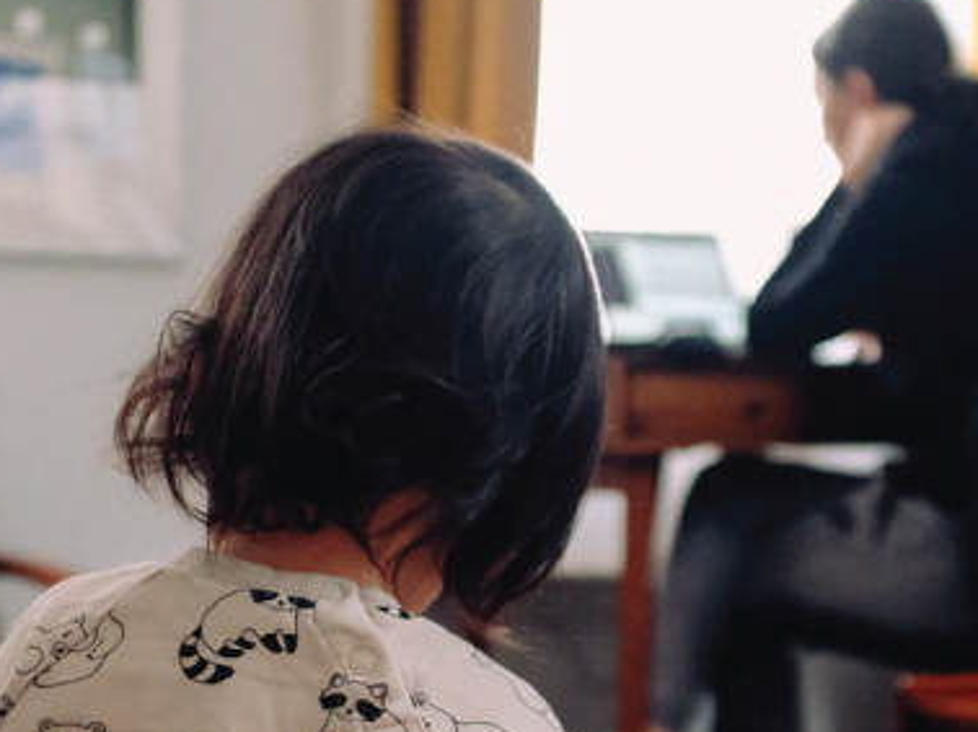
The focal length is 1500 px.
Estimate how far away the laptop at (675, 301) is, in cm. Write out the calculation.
Edge pixels: (601, 301), (743, 301)
Physical size: about 21.0 cm
Size in the image = 743 - 601 = 142 px
Depth = focal length * physical size / size in the image = 1500 * 21.0 / 142 = 221.8 cm
